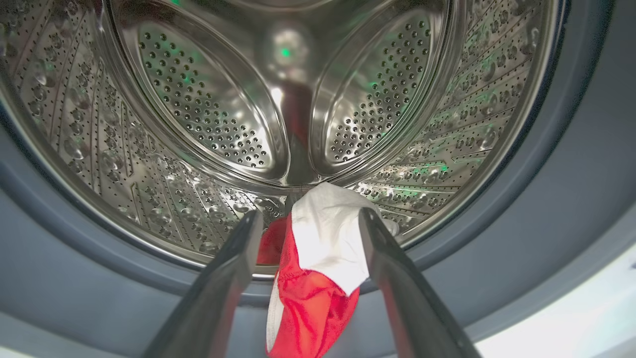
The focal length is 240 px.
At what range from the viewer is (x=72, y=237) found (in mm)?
150

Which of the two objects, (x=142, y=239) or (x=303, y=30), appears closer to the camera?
(x=142, y=239)

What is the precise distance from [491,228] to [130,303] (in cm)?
23.7

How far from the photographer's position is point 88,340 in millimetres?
125

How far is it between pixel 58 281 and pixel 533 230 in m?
0.26

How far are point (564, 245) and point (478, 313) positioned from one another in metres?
0.06

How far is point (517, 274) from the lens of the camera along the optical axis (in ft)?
0.40

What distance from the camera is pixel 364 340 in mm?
169

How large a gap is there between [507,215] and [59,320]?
25.6cm

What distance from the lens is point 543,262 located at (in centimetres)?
11.2

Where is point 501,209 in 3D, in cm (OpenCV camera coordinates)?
(11.0, 2.1, 14.2)

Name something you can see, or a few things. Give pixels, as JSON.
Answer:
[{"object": "white panel", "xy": [318, 258]}]

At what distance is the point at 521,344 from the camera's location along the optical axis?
14.0 cm

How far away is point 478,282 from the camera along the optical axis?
139mm

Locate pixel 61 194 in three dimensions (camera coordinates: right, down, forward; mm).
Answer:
(-176, 14, 157)

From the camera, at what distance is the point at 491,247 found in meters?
0.14

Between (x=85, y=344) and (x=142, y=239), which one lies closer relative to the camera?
(x=85, y=344)

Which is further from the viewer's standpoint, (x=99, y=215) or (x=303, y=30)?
(x=303, y=30)
